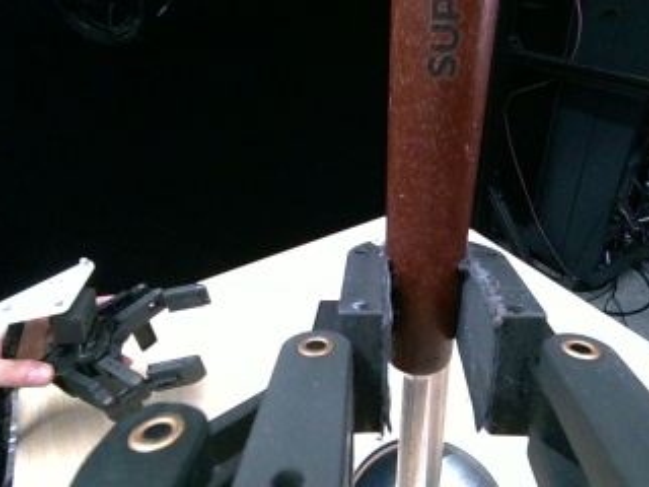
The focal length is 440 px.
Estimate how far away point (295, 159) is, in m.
1.17
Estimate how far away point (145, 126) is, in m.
0.93
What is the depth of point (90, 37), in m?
0.81
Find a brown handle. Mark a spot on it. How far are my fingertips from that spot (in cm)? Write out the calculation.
Where the fingertips would meet: pixel (413, 269), depth ≈ 11.2 cm
Brown handle: pixel (443, 29), depth ≈ 7.2 cm
Ahead = object depth - fingertip depth = 7.2 - 11.2 = -4.0 cm
Right of the fingertips ≈ 0.2 cm
Down from the fingertips ≈ -4.1 cm
Total distance = √(ahead² + right² + down²) = √((-4.0)² + 0.2² + (-4.1)²) = 5.7 cm
